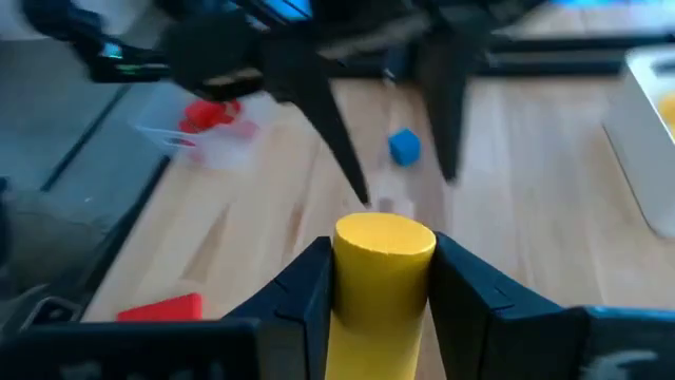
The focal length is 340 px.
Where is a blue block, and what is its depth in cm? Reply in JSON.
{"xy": [404, 141], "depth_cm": 42.4}
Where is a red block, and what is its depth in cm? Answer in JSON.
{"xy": [179, 309], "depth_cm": 36.1}
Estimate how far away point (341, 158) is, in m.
0.170
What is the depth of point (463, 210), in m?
0.391
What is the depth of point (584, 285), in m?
0.326
